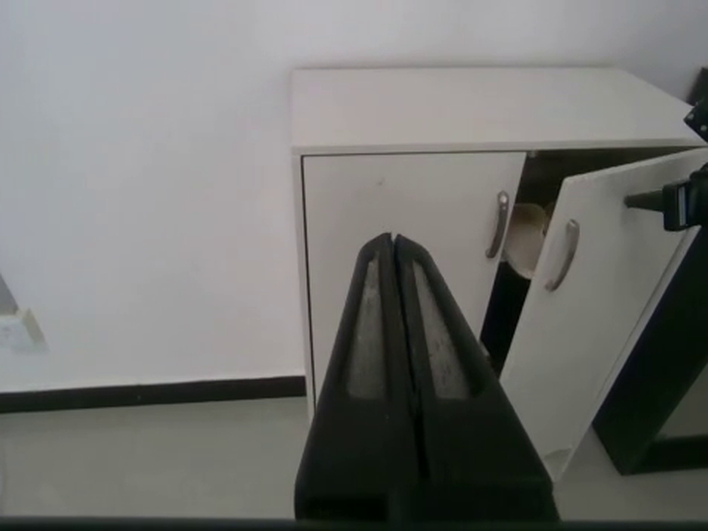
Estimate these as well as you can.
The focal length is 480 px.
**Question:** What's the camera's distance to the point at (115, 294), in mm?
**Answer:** Its depth is about 1009 mm.

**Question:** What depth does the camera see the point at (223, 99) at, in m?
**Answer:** Somewhere near 0.794 m.

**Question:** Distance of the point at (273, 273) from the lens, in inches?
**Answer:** 40.2 in from the camera.

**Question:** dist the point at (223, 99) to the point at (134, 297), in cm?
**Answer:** About 47.7 cm apart.

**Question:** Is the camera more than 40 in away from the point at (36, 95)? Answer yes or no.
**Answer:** no

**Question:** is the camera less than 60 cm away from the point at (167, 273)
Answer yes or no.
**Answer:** no

